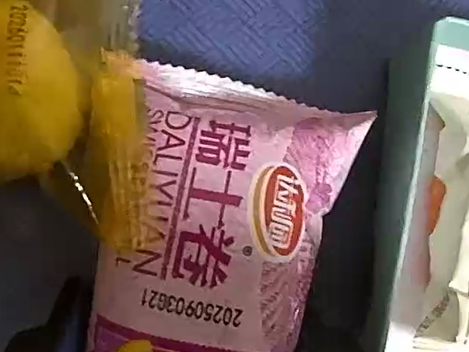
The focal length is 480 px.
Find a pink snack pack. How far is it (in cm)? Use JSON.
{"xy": [197, 315], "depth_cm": 9.2}
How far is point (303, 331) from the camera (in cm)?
9.4
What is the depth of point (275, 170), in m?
0.095
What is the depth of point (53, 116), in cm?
9.2
